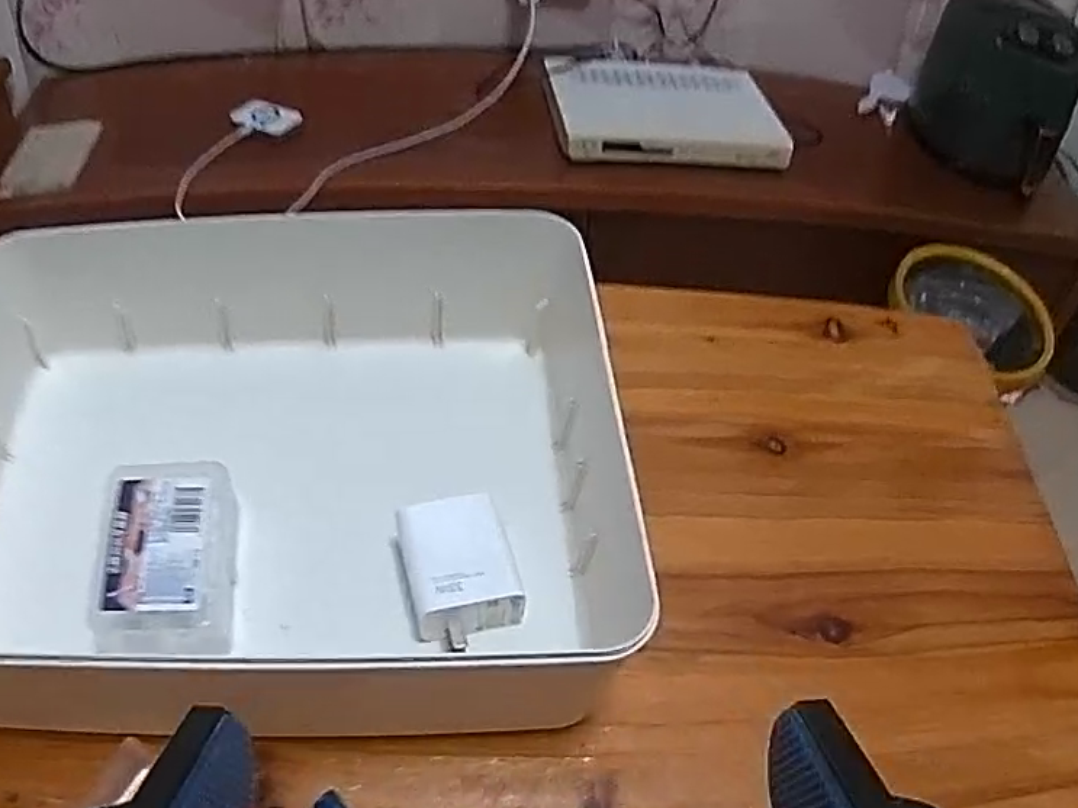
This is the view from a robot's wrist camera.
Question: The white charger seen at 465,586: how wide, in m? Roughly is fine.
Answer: Somewhere near 0.05 m.

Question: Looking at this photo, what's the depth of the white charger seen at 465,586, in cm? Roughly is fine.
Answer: The white charger seen at 465,586 sits about 36 cm away.

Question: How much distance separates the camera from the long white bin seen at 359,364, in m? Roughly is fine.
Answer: Estimated at 0.47 m.

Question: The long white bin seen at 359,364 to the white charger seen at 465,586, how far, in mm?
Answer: Approximately 162 mm.

